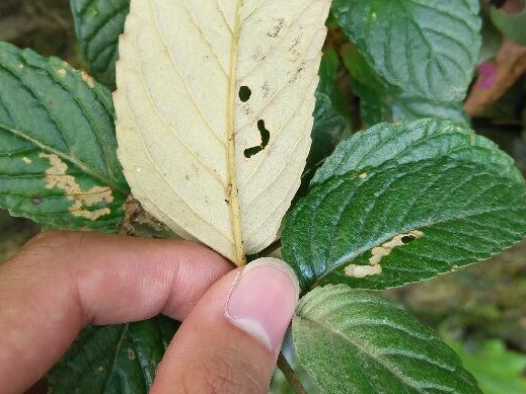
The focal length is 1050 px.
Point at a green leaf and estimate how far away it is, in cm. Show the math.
Position in the image: (407, 207)
Edge pixels: (283, 237), (521, 180)
Span in pixels = sqrt((521 - 283)^2 + (237 - 180)^2) = 245 px
Actual span: about 5.2 cm
Distance = focal length * actual span / span in pixels = 1050 * 5.2 / 245 = 22.3 cm
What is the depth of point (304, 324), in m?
0.223
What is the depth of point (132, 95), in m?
0.203
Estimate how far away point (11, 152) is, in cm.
22.1
